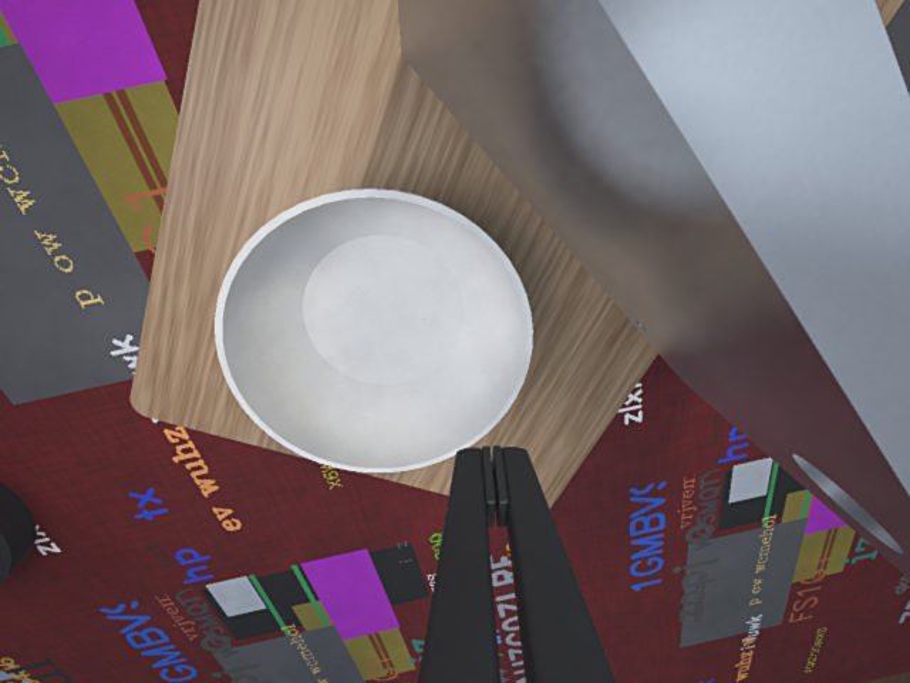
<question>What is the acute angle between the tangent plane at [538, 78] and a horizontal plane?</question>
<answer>About 90°.</answer>
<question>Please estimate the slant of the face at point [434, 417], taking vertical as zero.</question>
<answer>About 30°.</answer>
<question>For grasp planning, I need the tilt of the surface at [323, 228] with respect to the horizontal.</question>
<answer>About 50°.</answer>
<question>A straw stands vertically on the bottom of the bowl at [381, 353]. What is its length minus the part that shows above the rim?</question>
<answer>About 0.04 metres.</answer>
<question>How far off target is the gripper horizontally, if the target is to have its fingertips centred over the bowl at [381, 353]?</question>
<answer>About 0.03 metres.</answer>
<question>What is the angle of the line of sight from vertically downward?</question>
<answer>About 26°.</answer>
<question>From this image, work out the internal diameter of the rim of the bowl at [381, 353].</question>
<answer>About 0.12 metres.</answer>
